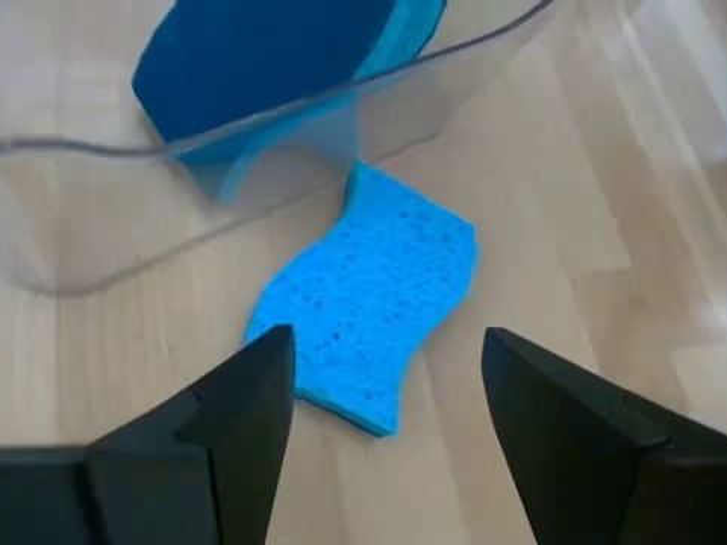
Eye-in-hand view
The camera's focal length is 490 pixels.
Query: What distance separates the loose bright blue sponge @ [365, 295] from the camera?
(A) 19 cm
(B) 9 cm
Result: (A) 19 cm
Query: Now find how far the loose bright blue sponge @ [365, 295] is from the spot at [211, 191].
(A) 11 cm
(B) 16 cm
(C) 6 cm
(D) 8 cm
Result: (D) 8 cm
Query: How far do you reckon the spot at [346, 105] is from the spot at [120, 59]?
(A) 26 cm
(B) 17 cm
(C) 12 cm
(D) 8 cm
Result: (C) 12 cm
Query: which one closer to camera, the spot at [211, 191] or the spot at [171, 429]?
(A) the spot at [171, 429]
(B) the spot at [211, 191]
Result: (A) the spot at [171, 429]
Query: At what distance from the camera does the spot at [346, 105] appear?
(A) 4 cm
(B) 18 cm
(C) 9 cm
(D) 38 cm
Result: (B) 18 cm
Query: Is the spot at [120, 59] or the spot at [29, 273] the nearer one?
(A) the spot at [29, 273]
(B) the spot at [120, 59]
Result: (A) the spot at [29, 273]
Query: Need depth of the spot at [415, 386] from the camera.
(A) 9 cm
(B) 20 cm
(C) 31 cm
(D) 14 cm
Result: (B) 20 cm
